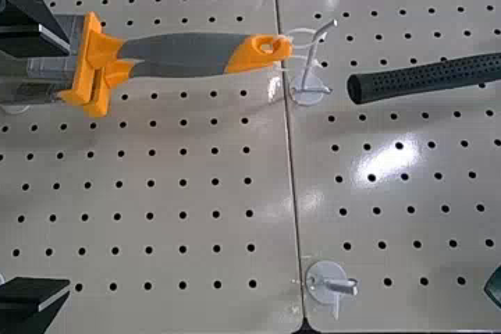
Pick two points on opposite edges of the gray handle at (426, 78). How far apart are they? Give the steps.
True size ~ 1.9 cm
Edge pixels: (425, 66), (429, 91)
Size in the image = sqrt((429 - 425)**2 + (91 - 66)**2) = 25 px
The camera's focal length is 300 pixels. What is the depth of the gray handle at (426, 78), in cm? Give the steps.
Distance = focal length * true size / size in the image = 300 * 1.9 / 25 = 22.8 cm
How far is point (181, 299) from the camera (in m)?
0.247
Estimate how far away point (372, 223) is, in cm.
25.9
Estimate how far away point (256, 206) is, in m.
0.265
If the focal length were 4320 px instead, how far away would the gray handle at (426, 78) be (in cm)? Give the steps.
Distance = focal length * true size / size in the image = 4320 * 1.9 / 25 = 328.3 cm
